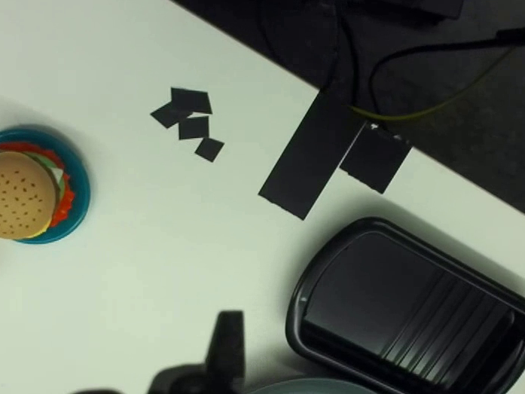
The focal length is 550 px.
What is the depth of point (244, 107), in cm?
48.1
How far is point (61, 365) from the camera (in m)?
0.54
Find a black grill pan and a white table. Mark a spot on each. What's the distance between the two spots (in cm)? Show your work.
Black grill pan: at (380, 302), depth ~ 54.6 cm
White table: at (138, 287), depth ~ 52.4 cm
Offset in the image plane ~ 23.3 cm
Depth offset = 54.6 - 52.4 = 2.2 cm
Straight-line distance = sqrt(offset in the image plane**2 + depth offset**2) = sqrt(23.3**2 + 2.2**2) = 23.4 cm
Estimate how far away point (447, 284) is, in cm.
54.4
